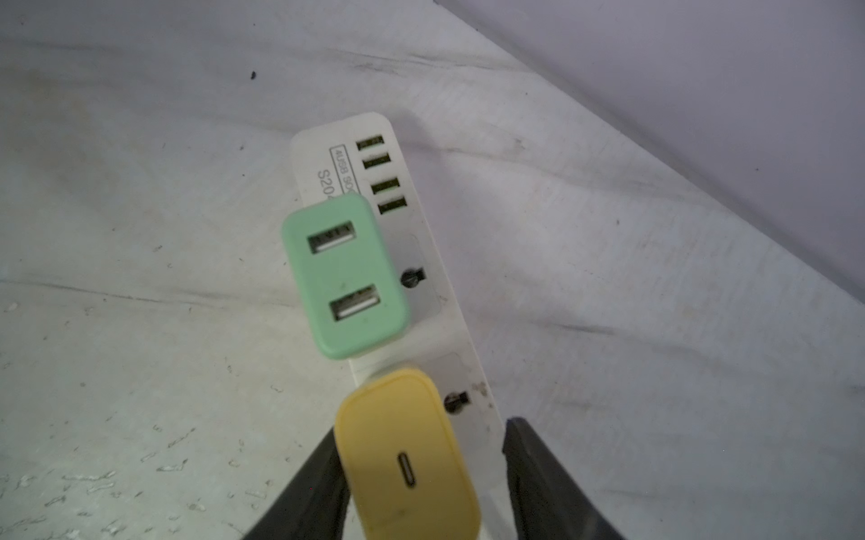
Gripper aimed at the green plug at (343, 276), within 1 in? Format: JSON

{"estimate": false}

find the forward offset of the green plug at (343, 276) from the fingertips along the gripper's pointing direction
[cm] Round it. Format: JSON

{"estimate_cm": 1}

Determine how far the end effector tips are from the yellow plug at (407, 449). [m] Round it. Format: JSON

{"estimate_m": 0.02}

